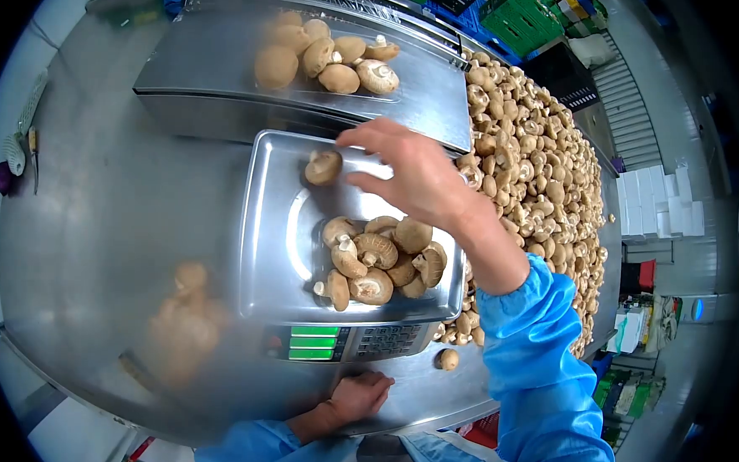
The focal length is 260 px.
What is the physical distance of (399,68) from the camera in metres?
0.321

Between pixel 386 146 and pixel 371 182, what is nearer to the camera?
pixel 386 146

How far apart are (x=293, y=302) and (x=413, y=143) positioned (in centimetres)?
23.7

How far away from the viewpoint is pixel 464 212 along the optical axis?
213 mm

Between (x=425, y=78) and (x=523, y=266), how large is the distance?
0.973 feet

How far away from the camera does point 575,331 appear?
0.208 meters

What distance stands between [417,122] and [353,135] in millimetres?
128

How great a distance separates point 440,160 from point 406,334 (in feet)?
1.004

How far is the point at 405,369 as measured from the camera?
1.560 ft

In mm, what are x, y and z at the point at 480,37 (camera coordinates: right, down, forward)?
(972, -1688, 1619)

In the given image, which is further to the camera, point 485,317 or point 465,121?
point 465,121

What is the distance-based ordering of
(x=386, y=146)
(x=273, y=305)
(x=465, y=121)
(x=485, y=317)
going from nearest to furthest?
(x=386, y=146) → (x=485, y=317) → (x=273, y=305) → (x=465, y=121)

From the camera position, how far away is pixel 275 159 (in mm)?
301

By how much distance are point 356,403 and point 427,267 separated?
10.36 inches

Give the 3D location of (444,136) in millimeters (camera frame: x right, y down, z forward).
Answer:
(107, -134, 339)

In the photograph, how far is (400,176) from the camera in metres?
0.222

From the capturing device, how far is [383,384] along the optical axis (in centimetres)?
40.2

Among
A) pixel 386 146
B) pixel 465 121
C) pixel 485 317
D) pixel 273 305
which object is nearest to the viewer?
pixel 386 146

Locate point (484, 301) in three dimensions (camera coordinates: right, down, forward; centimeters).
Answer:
(12.5, 7.6, 25.4)

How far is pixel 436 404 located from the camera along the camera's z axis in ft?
1.695

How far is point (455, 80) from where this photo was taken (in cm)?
35.7

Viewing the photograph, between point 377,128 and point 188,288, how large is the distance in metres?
0.341
